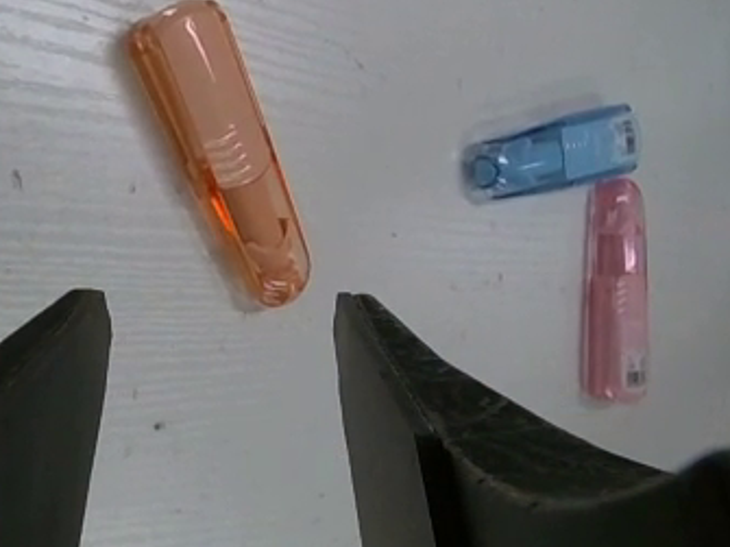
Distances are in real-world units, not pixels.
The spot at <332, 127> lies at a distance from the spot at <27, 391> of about 17.3 cm.
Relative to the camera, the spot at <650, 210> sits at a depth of 36.6 cm.
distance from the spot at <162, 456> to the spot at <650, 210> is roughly 23.5 cm
